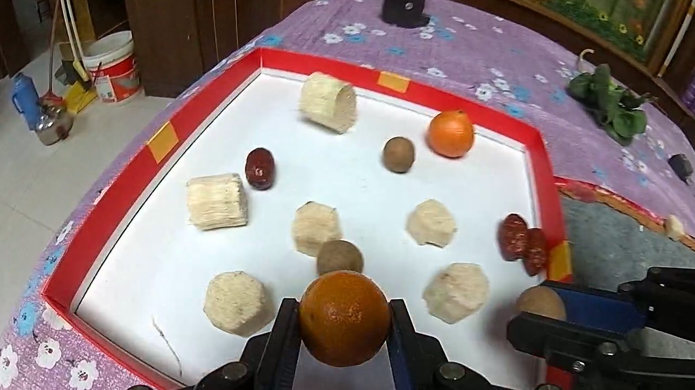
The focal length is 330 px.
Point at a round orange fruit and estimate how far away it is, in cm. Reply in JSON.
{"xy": [342, 309], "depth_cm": 10.0}
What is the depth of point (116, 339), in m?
0.13
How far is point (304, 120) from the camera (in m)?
0.24
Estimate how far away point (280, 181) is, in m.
0.20
